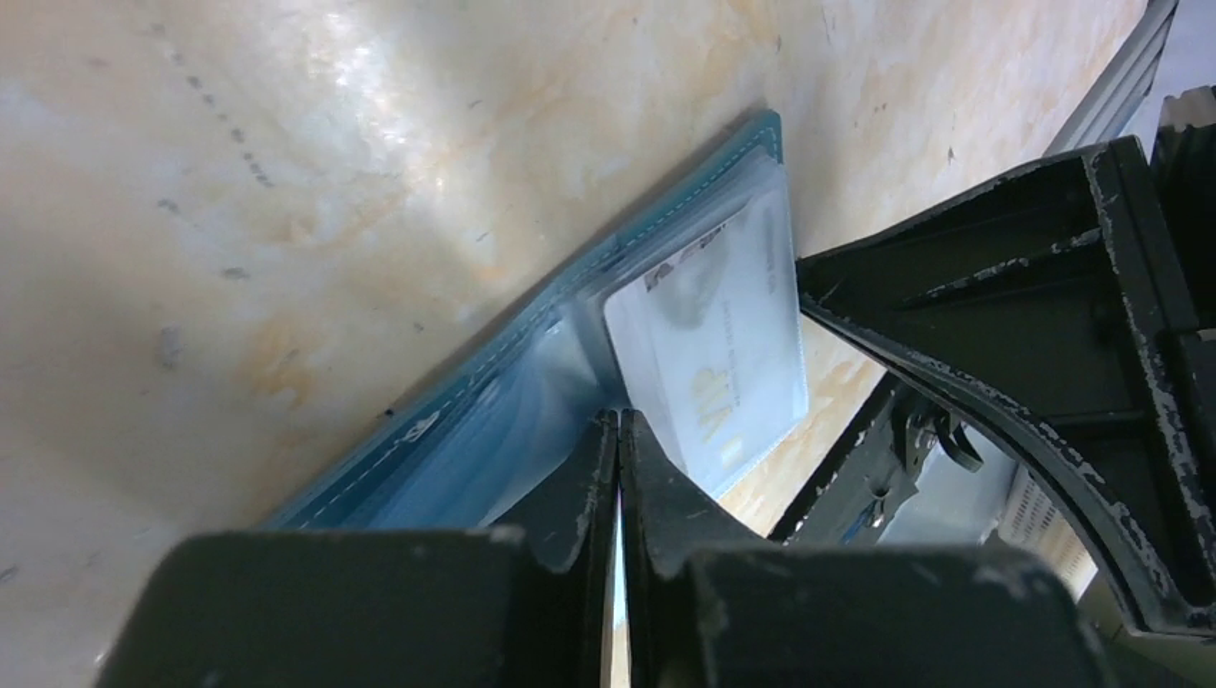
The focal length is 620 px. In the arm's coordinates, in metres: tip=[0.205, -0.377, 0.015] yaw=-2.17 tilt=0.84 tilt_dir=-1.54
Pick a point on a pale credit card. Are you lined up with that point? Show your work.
Pale credit card: at (703, 318)
Spot straight below the gripper: (599, 413)
Error right in the image: about 0.023 m
Error up in the image: about 0.023 m
Image right, in the arm's axes = (cos(yaw), sin(yaw)) = (cos(-2.17), sin(-2.17)) = (-0.564, -0.826)
Image up, in the arm's axes = (-sin(yaw), cos(yaw)) = (0.826, -0.564)
Move = error right * image right + error up * image up = 0.023 * (-0.564, -0.826) + 0.023 * (0.826, -0.564) = (0.006, -0.032) m
New position = tip + move = (0.205, -0.377) + (0.006, -0.032) = (0.211, -0.409) m
Distance to move = sqrt(0.006^2 + (-0.032)^2) = 0.033 m
Lined up (within 0.02 m)? 0.033 >= 0.02, so no
